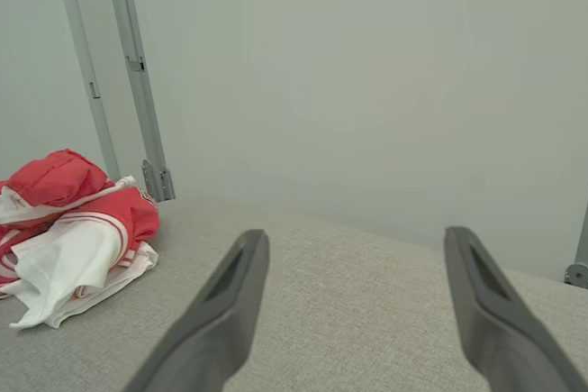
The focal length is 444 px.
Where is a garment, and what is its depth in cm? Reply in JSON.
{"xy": [33, 235], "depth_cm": 44.2}
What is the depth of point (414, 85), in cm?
70.7
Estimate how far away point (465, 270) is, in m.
0.093
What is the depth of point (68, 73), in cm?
92.2
